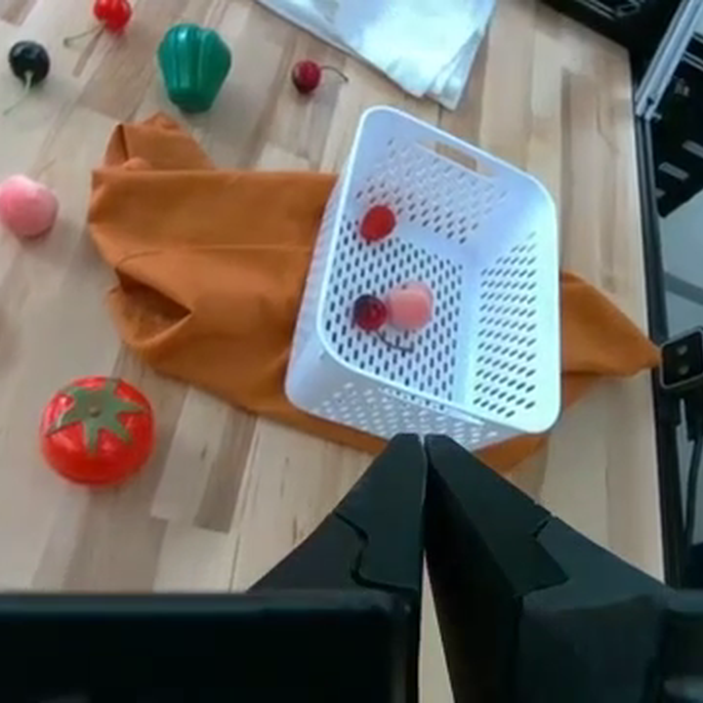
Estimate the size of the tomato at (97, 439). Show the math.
Actual size ≈ 5.3 cm
Opposite edges: (97, 377), (97, 485)
Size in the image = 485 − 377 = 108 px
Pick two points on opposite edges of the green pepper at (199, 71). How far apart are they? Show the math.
Actual size ≈ 4.7 cm
Opposite edges: (158, 51), (223, 83)
Size in the image = √((223 − 158)² + (83 − 51)²) = 72 px
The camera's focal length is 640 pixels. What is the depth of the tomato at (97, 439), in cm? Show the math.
Depth = focal length × actual size / size in the image = 640 × 5.3 / 108 = 31.4 cm
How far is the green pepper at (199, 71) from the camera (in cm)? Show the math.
Depth = focal length × actual size / size in the image = 640 × 4.7 / 72 = 41.8 cm
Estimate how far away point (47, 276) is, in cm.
36.8
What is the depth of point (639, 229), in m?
0.612
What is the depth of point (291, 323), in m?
0.406
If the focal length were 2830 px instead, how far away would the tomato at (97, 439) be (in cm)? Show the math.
Depth = focal length × actual size / size in the image = 2830 × 5.3 / 108 = 138.9 cm
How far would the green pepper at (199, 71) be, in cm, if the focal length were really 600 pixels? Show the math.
Depth = focal length × actual size / size in the image = 600 × 4.7 / 72 = 39.2 cm
